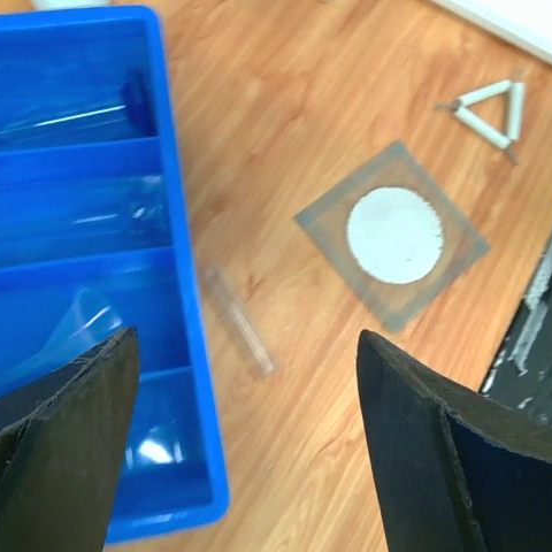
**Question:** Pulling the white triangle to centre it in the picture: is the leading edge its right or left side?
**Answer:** Left

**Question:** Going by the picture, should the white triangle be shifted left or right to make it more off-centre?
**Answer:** Right

